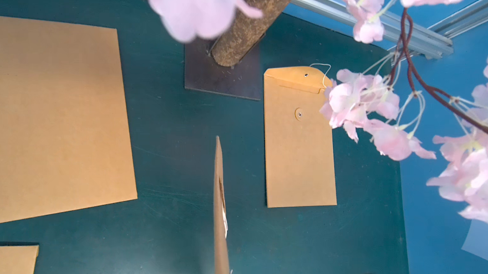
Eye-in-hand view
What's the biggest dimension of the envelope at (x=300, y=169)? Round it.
about 25 centimetres
